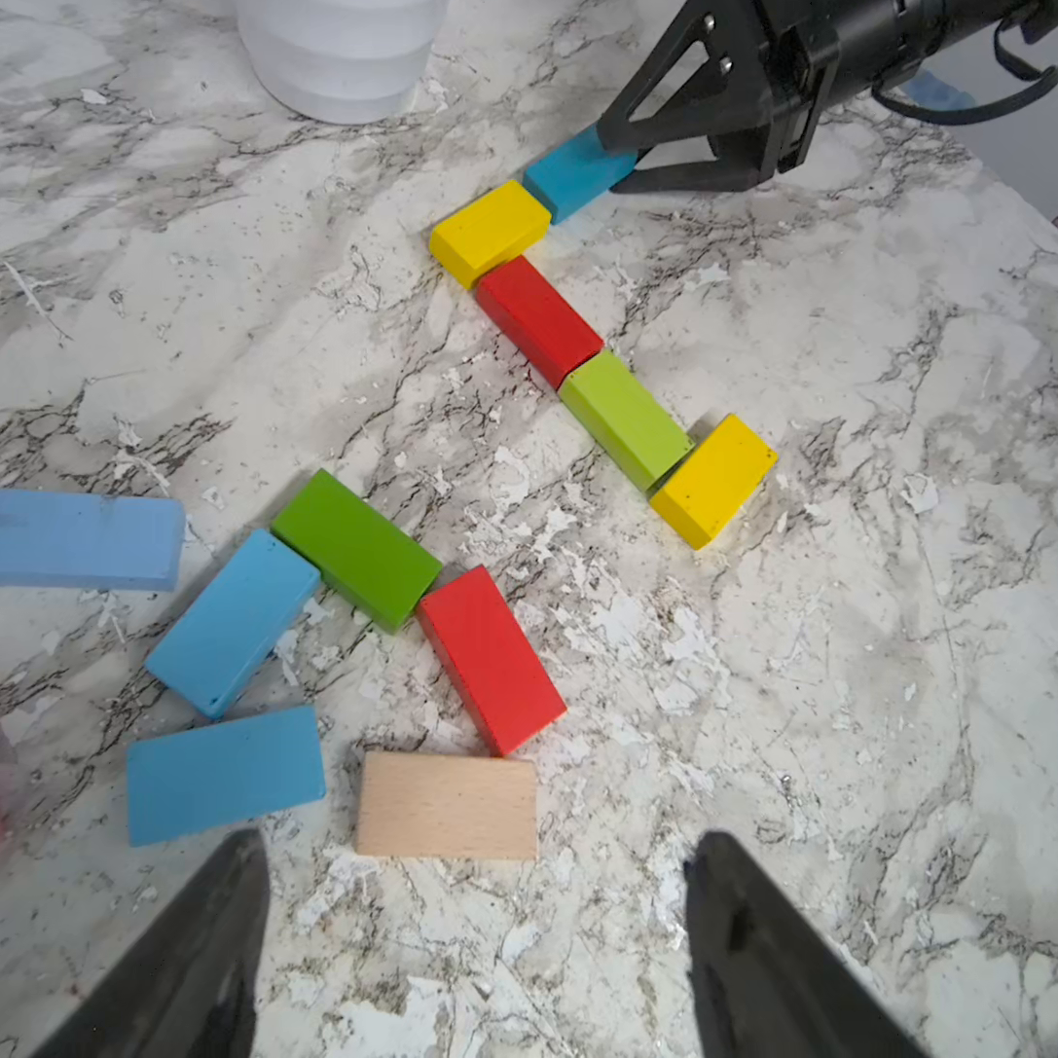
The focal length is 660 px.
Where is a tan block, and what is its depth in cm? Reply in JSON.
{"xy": [447, 806], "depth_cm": 21.6}
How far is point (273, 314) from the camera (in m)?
0.30
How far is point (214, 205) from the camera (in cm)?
31.3
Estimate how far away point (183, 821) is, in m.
0.20
